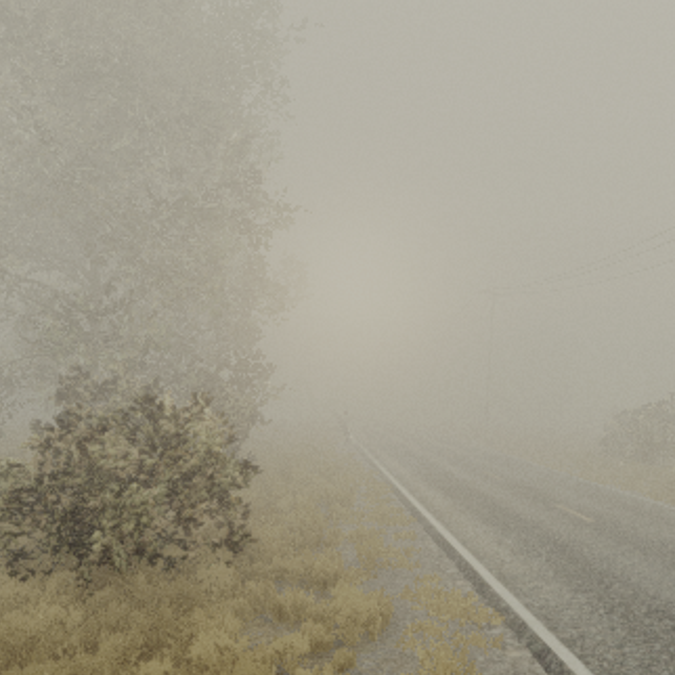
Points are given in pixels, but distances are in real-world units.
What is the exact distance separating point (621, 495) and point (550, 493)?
8.17ft

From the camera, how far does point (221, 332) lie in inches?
1109

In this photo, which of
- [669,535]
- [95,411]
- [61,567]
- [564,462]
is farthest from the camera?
[564,462]

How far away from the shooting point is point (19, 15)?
1920 cm

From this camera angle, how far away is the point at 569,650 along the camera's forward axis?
7.09 metres

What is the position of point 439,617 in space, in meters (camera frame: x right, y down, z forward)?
(1.38, 3.80, 8.54)

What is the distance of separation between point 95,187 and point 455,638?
17121 millimetres

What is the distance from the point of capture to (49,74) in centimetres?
1852

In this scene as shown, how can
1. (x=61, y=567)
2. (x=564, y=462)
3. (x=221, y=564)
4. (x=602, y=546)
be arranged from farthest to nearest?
(x=564, y=462), (x=602, y=546), (x=61, y=567), (x=221, y=564)

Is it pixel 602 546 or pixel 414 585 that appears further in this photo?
pixel 602 546

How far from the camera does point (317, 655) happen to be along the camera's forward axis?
7528mm

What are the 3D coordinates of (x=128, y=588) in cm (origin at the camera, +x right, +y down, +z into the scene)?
(-268, 336, 899)

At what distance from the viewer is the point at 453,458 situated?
29.0m

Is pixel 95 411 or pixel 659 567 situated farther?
pixel 95 411

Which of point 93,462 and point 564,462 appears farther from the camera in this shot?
point 564,462

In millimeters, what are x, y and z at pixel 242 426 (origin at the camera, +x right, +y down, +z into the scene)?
(-2979, 3122, 22578)

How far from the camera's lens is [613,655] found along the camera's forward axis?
6.88 metres

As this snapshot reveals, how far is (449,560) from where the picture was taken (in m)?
11.8

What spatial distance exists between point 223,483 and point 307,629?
3881 mm

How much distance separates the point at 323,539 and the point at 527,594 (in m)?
4.73

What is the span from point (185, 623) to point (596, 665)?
185 inches

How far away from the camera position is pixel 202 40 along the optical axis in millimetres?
23089

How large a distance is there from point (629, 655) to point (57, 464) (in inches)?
349
